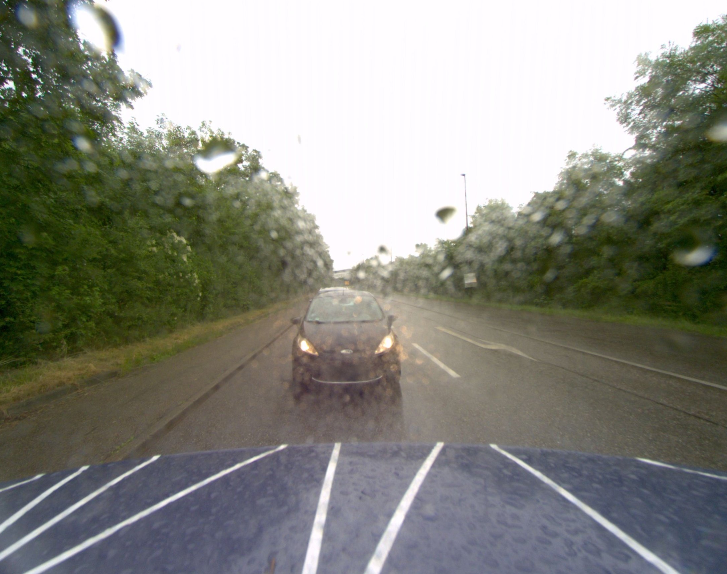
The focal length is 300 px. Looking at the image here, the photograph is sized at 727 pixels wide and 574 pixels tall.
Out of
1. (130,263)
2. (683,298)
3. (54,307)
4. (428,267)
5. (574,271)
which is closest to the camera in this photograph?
(54,307)

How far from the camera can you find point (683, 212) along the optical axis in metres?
10.3

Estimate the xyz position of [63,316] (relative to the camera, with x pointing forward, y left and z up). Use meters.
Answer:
(5.26, 5.71, -0.55)

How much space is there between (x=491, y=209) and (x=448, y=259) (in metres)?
8.00

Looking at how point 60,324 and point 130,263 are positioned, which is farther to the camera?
point 130,263

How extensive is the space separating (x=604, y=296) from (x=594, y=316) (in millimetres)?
2381

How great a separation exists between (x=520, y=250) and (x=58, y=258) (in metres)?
20.3

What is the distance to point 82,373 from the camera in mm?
5133

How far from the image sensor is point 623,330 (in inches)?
400

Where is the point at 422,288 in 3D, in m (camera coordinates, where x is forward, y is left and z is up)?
(43.23, -8.02, -0.24)

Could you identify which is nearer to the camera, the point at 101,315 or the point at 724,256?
the point at 101,315

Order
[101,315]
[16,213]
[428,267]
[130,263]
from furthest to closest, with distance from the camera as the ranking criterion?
[428,267] > [130,263] > [101,315] > [16,213]

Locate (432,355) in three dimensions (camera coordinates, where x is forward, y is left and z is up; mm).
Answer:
(7194, -1557, -1602)

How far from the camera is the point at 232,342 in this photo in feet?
30.4

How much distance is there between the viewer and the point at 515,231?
1902cm

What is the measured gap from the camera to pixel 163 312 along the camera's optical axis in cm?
835

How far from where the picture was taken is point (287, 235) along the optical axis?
94.1ft

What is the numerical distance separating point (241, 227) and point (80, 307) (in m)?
12.8

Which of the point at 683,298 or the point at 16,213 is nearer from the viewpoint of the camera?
the point at 16,213

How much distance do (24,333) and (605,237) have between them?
17.9 m

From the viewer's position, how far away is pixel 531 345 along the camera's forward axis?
8.18 meters

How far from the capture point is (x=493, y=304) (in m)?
19.6

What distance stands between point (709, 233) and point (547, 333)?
4.85m
